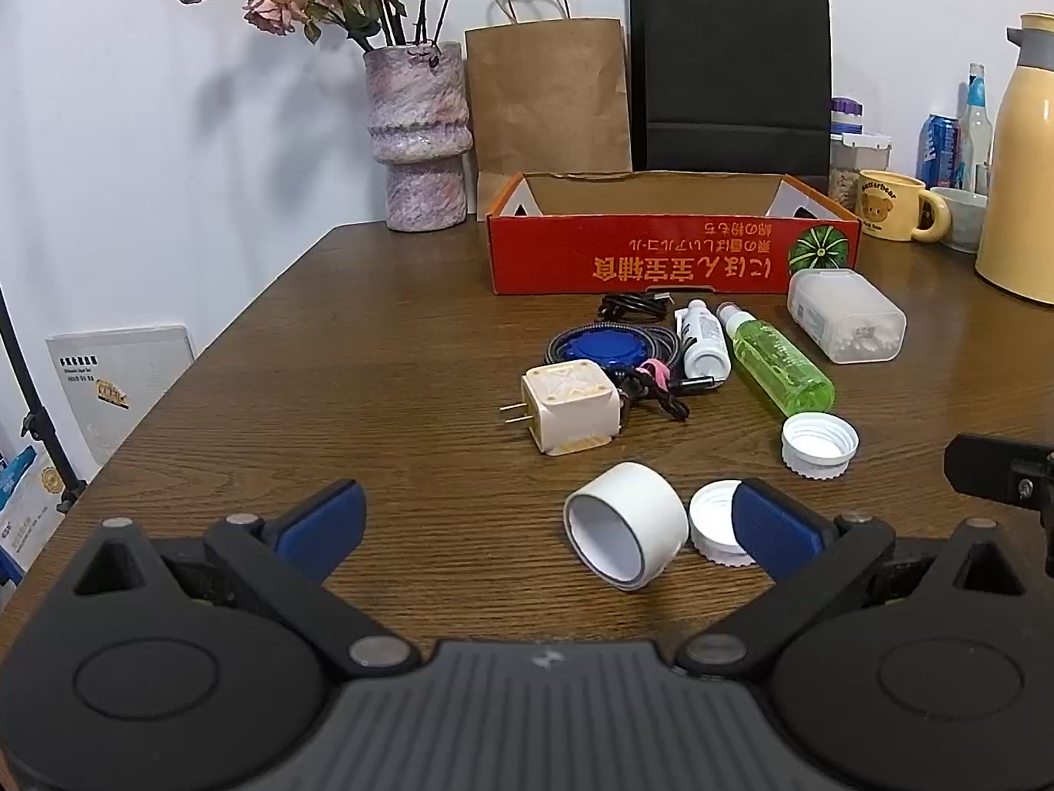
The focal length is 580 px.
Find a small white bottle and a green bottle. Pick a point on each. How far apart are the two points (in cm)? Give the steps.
Small white bottle: at (700, 330), depth: about 35.5 cm
Green bottle: at (768, 358), depth: about 32.6 cm
Difference across the image: about 3.9 cm
Depth difference = 35.5 - 32.6 = 2.9 cm
Total distance = sqrt(difference across the image^2 + depth difference^2) = sqrt(3.9^2 + 2.9^2) = 4.9 cm
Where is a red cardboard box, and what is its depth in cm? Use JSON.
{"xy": [730, 232], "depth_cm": 45.7}
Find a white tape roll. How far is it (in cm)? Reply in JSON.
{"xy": [636, 500], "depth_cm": 20.0}
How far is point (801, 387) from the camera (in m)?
0.294
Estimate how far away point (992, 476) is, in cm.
9.8
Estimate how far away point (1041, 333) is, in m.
0.390
